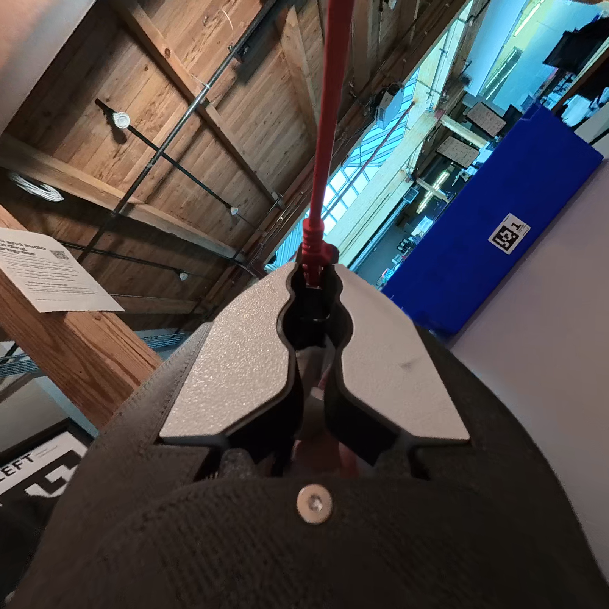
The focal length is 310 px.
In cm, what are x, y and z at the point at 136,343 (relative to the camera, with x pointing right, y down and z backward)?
(-51.8, 11.9, -97.7)

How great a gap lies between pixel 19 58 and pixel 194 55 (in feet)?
6.530

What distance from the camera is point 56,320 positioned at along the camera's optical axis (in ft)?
2.876

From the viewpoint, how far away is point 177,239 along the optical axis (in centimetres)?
430.4

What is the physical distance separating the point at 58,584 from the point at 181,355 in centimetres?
4.6

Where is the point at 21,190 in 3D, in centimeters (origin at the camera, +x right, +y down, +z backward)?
(-218.5, -89.3, -241.3)

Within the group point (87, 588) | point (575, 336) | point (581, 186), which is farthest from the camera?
point (581, 186)

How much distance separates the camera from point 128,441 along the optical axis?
2.58 inches

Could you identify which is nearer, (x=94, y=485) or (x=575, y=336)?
(x=94, y=485)

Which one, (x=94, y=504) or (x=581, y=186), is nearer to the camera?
(x=94, y=504)

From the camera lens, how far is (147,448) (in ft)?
0.211

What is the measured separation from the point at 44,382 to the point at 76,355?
3166mm

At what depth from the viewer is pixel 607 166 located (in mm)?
307

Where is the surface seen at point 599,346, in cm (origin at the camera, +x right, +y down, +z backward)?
(15.0, 2.1, -15.0)

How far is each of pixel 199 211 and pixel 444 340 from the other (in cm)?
441.4

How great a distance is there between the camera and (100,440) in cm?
6.6

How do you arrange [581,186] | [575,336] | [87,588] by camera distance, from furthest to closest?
[581,186], [575,336], [87,588]

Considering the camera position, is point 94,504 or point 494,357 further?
point 494,357

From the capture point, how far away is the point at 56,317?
2.876 ft

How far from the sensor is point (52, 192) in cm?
217.2

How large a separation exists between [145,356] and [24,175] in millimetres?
2087

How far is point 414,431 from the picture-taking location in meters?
0.065

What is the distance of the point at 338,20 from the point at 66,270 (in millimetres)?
1287
